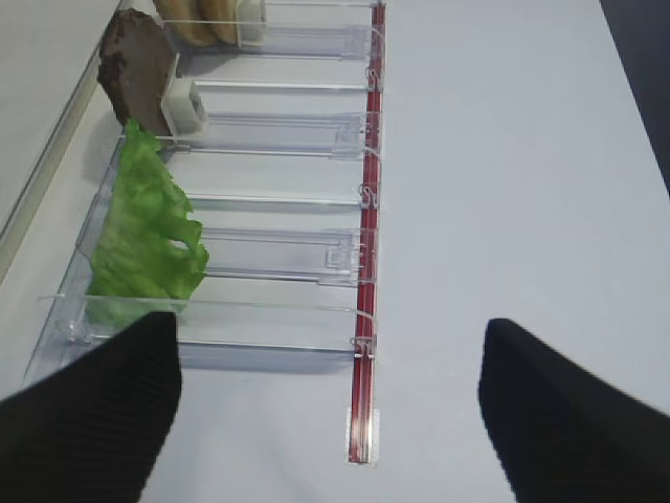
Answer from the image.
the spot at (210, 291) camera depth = 12.5 in
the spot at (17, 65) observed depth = 17.1 in
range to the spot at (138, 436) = 3.9 in
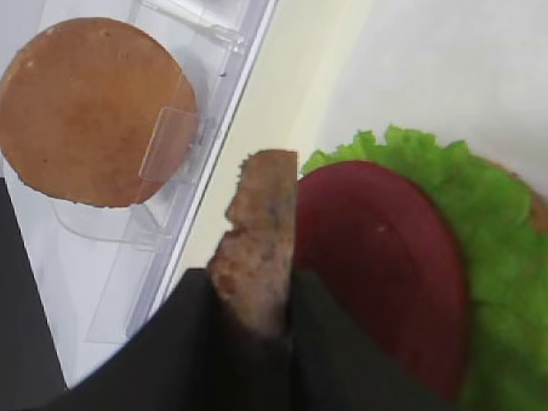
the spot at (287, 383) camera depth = 4.2 in
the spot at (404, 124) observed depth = 7.7 in
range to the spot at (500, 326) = 5.5 in
